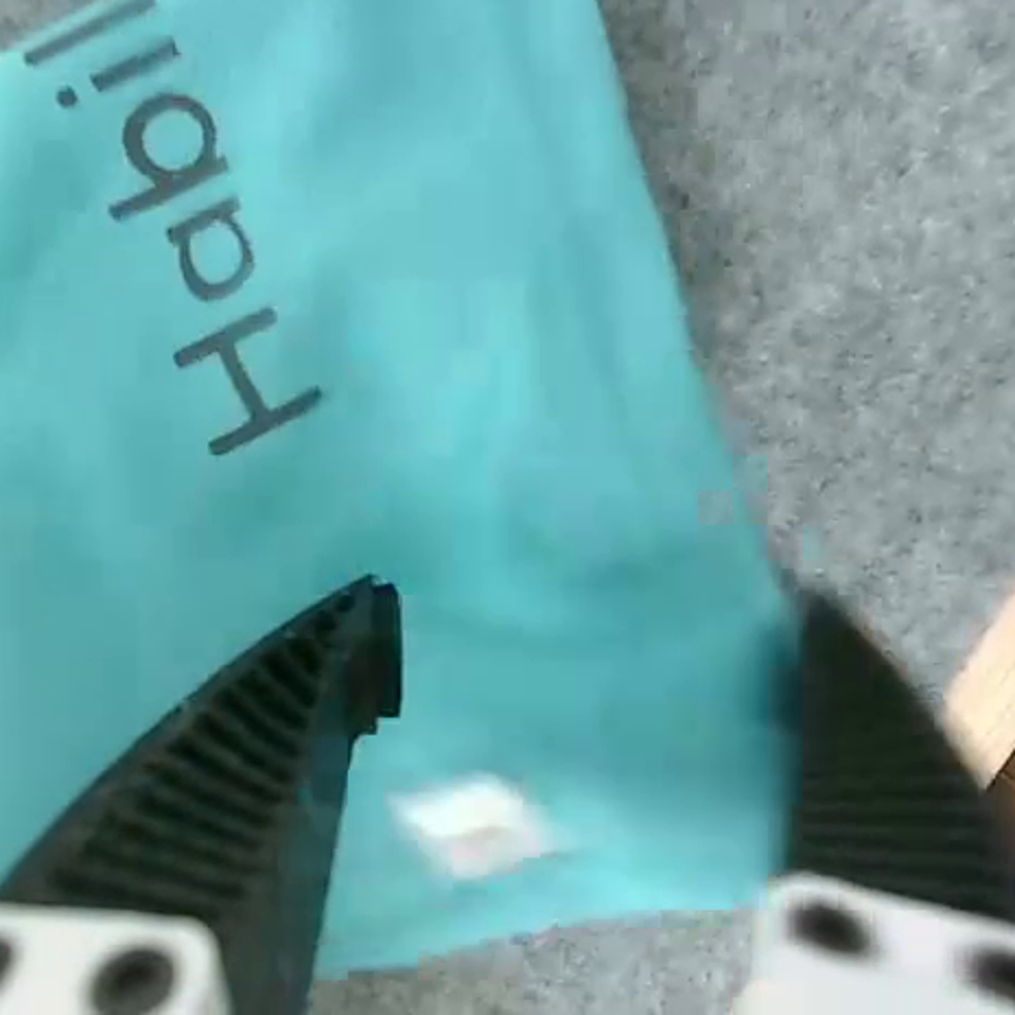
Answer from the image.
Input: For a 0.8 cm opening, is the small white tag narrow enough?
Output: No
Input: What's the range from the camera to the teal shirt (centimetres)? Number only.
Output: 14.3
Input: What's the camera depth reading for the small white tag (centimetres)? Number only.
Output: 15.7
